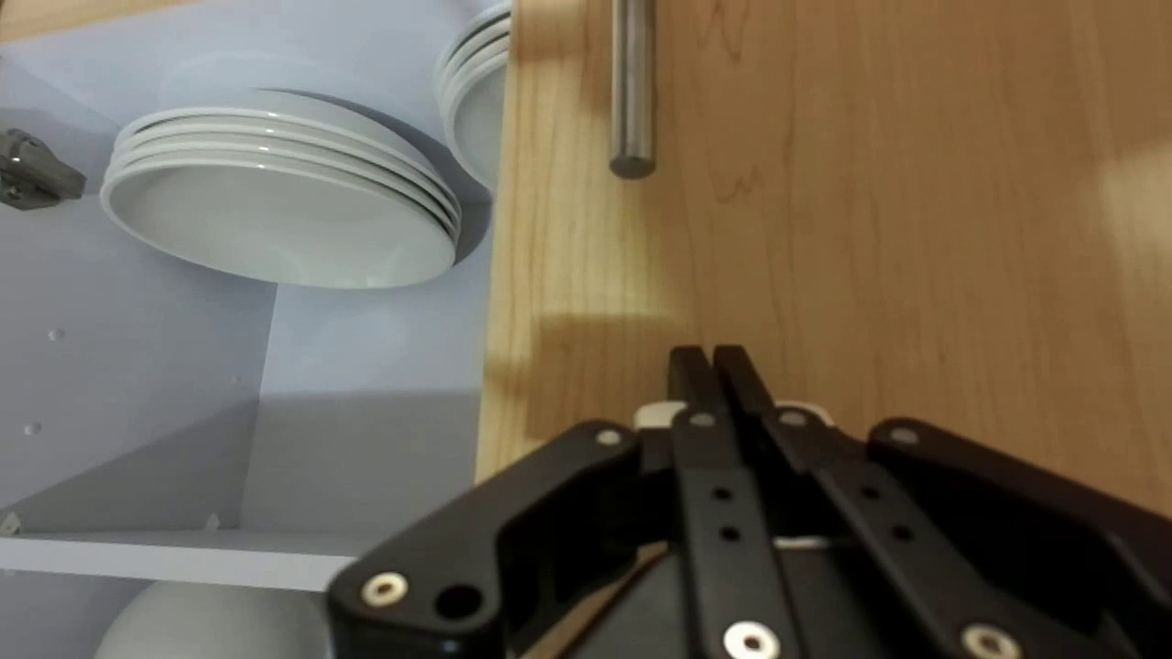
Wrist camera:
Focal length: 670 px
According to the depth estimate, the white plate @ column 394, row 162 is 43.6 cm from the camera.
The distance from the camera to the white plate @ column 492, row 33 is 36.7 cm.
